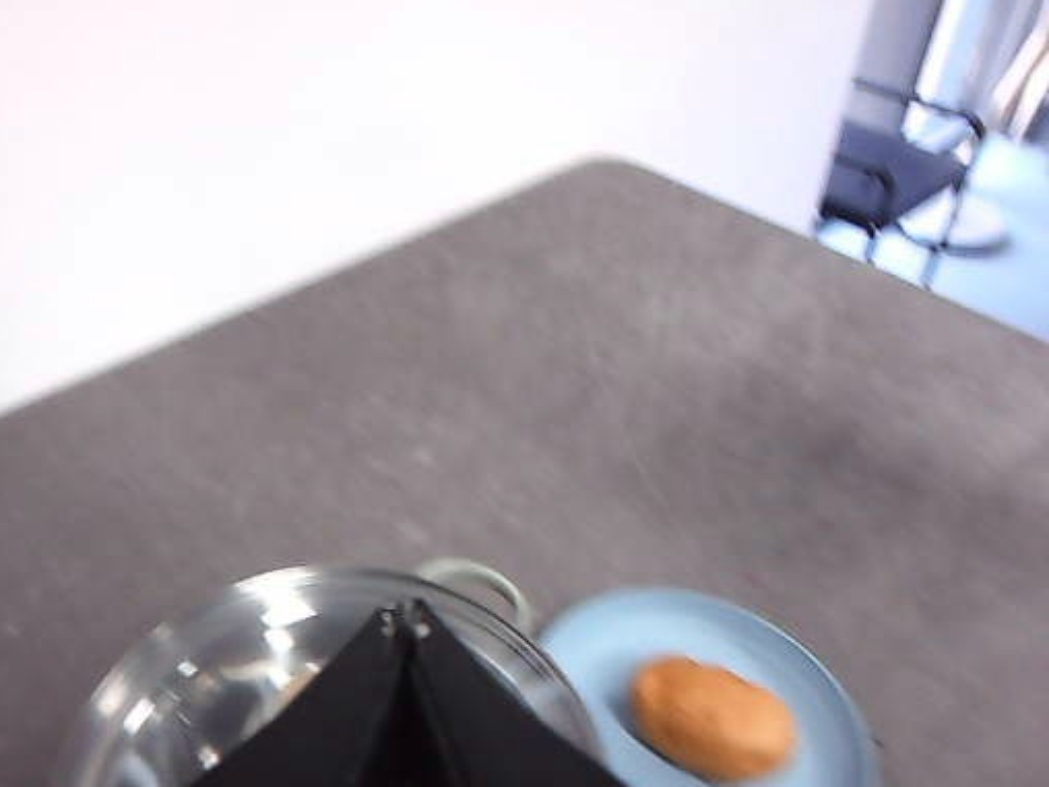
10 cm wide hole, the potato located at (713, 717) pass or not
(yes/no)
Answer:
yes
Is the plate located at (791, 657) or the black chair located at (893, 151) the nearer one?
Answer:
plate
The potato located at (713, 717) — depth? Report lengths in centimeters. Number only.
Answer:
52.8
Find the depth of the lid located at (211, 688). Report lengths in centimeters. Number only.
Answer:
47.9
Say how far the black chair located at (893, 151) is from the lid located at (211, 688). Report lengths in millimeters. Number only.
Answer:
2056
